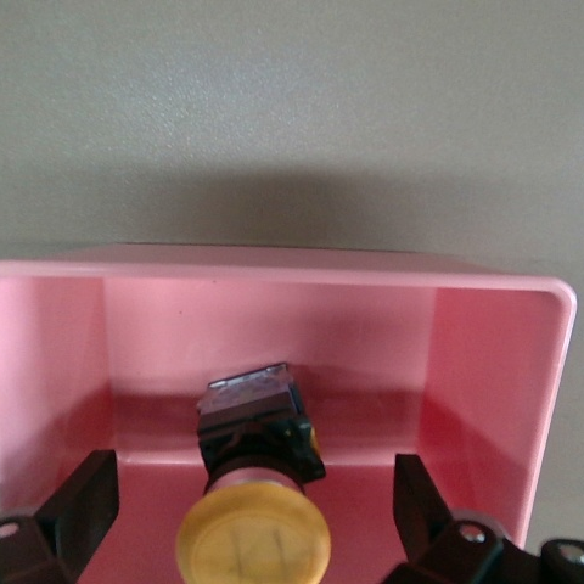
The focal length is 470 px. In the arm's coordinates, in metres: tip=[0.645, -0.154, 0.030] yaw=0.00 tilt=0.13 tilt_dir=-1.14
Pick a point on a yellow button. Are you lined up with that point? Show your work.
Yellow button: pixel (254, 545)
Spot straight below the gripper: (260, 418)
Error right in the image: about -0.001 m
Error up in the image: about 0.012 m (measured in the arm's xy plane; from this camera angle, the point appears below the landing spot)
Image right, in the arm's axes = (cos(yaw), sin(yaw)) = (cos(0.00), sin(0.00)) = (1.000, 0.000)
Image up, in the arm's axes = (-sin(yaw), cos(yaw)) = (0.000, 1.000)
Move = error right * image right + error up * image up = -0.001 * (1.000, 0.000) + 0.012 * (0.000, 1.000) = (-0.001, 0.012) m
Target = tip + move = (0.645, -0.154) + (-0.001, 0.012) = (0.644, -0.142) m
Length of the move = sqrt((-0.001)^2 + 0.012^2) = 0.012 m
Lined up (within 0.02 m)? 0.012 < 0.02, so yes
